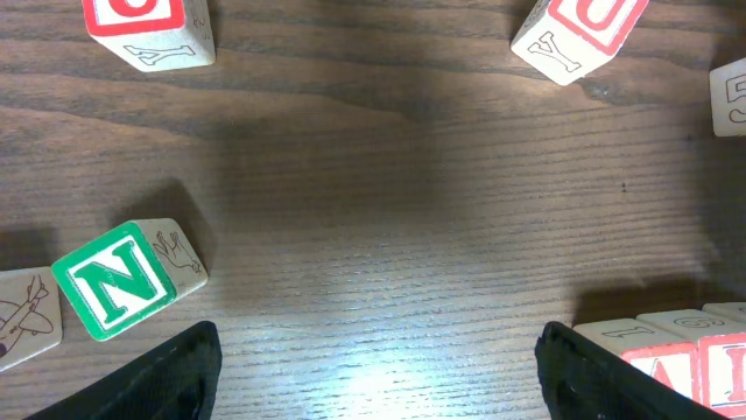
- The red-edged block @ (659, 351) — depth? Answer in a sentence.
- Relative to the camera, the red-edged block @ (659, 351) sits at a depth of 13.5 centimetres.
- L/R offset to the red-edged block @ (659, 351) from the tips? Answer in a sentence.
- Centering the tool tip on the red-edged block @ (659, 351) calls for a sideways translation of 10.3 centimetres right.
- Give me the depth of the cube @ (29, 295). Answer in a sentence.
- The camera sees the cube @ (29, 295) at a depth of 13.1 centimetres.
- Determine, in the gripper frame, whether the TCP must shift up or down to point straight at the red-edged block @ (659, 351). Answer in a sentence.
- In the tool frame, the vertical direction toward the red-edged block @ (659, 351) is down.
